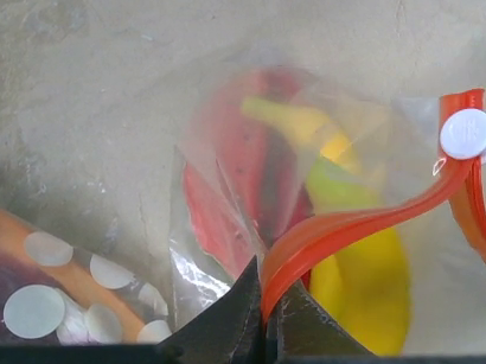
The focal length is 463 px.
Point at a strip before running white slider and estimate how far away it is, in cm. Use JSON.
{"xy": [466, 133], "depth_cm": 13.3}
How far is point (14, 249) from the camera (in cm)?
27.1
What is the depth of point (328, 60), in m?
0.362
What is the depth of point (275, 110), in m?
0.354
